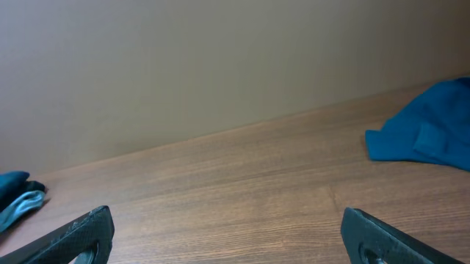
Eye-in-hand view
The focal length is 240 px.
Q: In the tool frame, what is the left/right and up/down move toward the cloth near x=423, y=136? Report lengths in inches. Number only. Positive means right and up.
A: [11.6, -3.5]
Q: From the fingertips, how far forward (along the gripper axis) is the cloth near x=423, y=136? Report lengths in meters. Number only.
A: 0.261
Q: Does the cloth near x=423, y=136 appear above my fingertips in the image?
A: yes
